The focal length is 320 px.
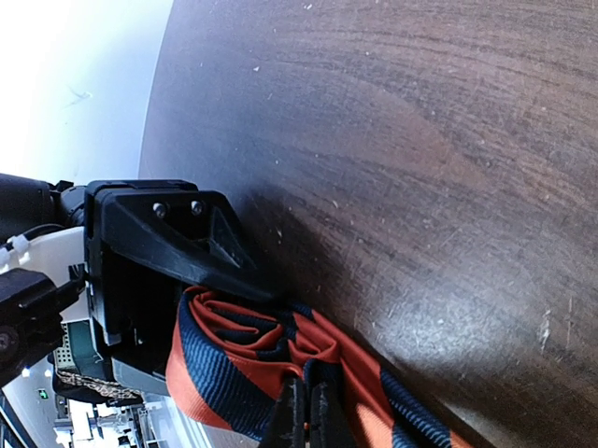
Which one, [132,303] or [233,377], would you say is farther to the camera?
[132,303]

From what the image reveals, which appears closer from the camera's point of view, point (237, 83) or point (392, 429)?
point (392, 429)

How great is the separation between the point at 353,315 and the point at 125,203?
0.316ft

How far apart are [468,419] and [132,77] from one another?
69.2 centimetres

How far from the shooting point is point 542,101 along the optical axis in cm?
4.9

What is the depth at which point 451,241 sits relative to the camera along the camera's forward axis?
0.069 m

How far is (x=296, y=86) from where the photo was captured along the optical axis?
0.122m

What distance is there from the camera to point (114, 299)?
0.129 metres

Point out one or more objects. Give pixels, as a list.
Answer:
- tie [244, 364]

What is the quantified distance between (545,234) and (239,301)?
97 millimetres

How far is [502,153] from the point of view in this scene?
5.8cm

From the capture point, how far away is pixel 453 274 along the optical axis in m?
0.068

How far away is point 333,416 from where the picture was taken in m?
0.067

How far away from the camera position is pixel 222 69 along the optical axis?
0.196 meters

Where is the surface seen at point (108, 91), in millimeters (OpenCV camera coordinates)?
(-393, -265, 518)

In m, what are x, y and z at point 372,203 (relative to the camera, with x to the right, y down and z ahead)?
(0.020, -0.005, 0.090)

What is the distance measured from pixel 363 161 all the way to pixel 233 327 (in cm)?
6.7

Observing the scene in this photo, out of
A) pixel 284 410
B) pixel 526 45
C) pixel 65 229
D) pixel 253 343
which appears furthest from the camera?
pixel 65 229
